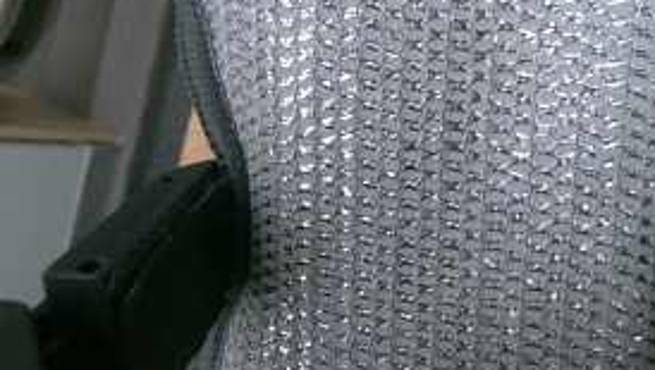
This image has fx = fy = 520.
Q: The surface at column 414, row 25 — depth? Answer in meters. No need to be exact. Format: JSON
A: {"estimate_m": 0.07}
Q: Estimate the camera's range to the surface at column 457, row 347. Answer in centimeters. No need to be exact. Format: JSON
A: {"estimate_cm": 8}
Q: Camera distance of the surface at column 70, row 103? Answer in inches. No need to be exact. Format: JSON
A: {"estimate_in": 58}
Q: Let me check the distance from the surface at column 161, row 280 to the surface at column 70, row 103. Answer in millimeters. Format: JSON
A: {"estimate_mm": 1559}
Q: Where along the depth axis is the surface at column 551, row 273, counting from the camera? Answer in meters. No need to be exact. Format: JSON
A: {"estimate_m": 0.08}
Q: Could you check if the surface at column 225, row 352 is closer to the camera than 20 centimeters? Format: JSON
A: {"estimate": true}
